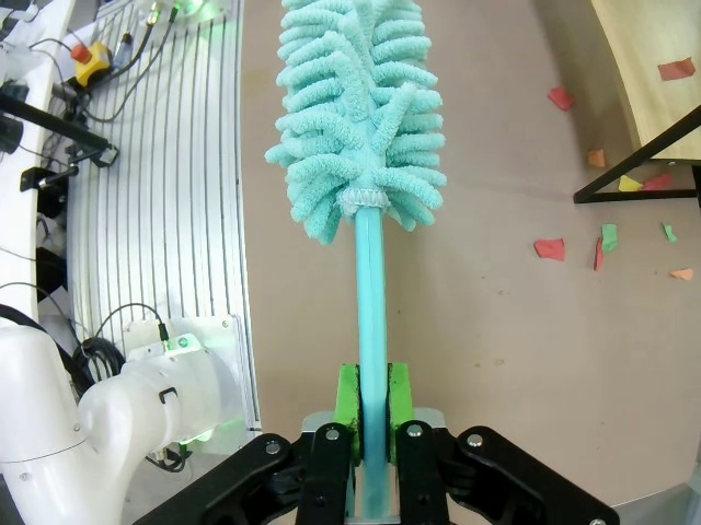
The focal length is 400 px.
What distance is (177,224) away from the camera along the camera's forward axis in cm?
64.1

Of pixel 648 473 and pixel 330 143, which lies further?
pixel 648 473

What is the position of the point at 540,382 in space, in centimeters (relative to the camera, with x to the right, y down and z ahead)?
(21.8, 12.5, 39.9)

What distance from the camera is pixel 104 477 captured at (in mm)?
310

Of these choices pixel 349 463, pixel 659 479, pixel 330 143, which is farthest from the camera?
pixel 659 479

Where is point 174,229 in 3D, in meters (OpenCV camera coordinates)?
(-0.302, -0.074, 0.642)

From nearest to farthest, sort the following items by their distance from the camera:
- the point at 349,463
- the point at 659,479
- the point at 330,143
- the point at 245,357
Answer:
the point at 349,463
the point at 330,143
the point at 659,479
the point at 245,357

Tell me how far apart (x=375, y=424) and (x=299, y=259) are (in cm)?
34.1

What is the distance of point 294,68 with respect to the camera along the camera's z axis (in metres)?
0.140

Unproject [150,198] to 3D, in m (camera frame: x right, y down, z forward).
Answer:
(-0.363, -0.134, 0.656)

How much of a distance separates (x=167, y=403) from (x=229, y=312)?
19.9cm

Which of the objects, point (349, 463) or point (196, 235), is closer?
point (349, 463)

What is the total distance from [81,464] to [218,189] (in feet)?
1.557

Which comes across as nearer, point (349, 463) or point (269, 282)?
point (349, 463)

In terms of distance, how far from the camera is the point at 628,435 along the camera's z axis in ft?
1.219

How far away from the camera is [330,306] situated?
446mm

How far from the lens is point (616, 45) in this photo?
24.4 centimetres

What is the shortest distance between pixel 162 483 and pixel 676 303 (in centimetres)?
96.5

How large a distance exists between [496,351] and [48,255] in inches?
57.09

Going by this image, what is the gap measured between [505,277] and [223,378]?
0.441 metres

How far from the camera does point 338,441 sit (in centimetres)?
10.2

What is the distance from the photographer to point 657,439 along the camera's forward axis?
361 mm

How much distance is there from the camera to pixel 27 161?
0.612m
